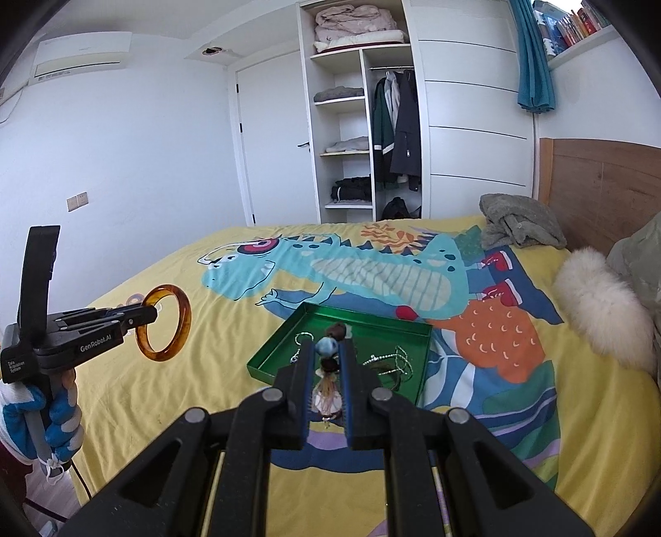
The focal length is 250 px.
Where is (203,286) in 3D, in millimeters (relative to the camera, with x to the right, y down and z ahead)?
(-405, 27, 766)

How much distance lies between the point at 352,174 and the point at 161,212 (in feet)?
5.358

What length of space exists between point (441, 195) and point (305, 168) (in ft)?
4.243

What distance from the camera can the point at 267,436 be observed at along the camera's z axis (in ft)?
0.201

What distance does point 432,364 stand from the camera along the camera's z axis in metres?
0.411

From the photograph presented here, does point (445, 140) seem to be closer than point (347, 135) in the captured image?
Yes

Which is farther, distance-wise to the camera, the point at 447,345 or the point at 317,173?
the point at 317,173

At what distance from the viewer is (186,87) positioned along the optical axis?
155.2cm

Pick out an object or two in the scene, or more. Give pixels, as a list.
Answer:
- beaded bracelet (328, 346)

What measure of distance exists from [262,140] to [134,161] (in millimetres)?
1262

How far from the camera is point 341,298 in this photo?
2.086 ft

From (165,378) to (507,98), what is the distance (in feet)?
6.297

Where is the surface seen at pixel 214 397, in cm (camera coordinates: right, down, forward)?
(-20.7, 21.8, 39.6)

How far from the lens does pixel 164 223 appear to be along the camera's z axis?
1757mm

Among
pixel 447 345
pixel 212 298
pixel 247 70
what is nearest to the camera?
pixel 447 345

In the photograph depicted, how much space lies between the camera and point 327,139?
1670 millimetres

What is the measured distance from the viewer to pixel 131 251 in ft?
4.900

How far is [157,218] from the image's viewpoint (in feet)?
5.519
